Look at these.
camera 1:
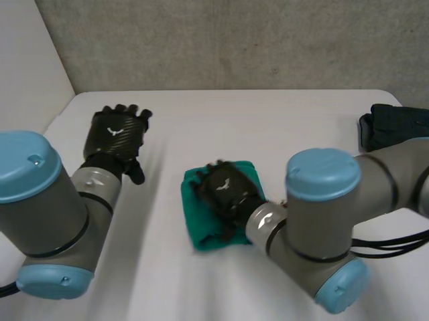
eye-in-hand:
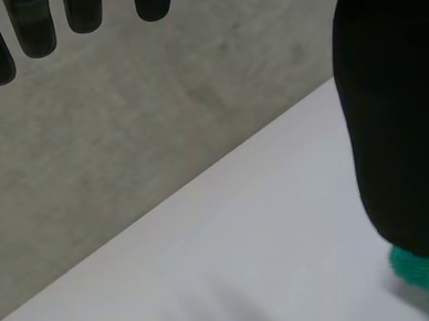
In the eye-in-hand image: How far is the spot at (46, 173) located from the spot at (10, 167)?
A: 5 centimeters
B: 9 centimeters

A

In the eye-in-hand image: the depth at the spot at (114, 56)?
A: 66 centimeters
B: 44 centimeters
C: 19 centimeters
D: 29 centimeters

A

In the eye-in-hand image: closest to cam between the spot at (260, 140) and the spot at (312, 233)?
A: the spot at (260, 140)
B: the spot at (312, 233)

B

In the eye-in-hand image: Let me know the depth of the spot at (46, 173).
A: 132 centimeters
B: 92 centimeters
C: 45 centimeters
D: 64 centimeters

D

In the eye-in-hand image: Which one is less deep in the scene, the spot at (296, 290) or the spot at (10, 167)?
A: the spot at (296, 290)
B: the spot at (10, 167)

A

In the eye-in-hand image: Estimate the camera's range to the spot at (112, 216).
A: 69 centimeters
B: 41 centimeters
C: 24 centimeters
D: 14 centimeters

A

